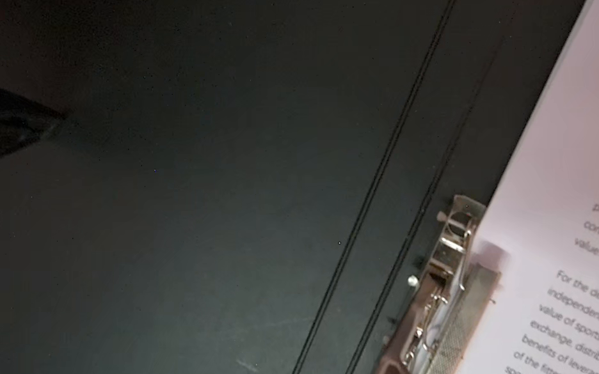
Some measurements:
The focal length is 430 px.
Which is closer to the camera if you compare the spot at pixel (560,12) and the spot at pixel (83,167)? The spot at pixel (560,12).
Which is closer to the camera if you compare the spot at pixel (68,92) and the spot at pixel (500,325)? The spot at pixel (500,325).
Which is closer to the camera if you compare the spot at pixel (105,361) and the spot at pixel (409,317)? The spot at pixel (409,317).
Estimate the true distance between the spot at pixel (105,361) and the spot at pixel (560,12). 8.9 inches.
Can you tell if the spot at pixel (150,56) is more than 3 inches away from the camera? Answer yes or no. Yes.
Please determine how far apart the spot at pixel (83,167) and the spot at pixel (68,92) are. 1.1 inches.
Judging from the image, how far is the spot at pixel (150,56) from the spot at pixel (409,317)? 5.4 inches.
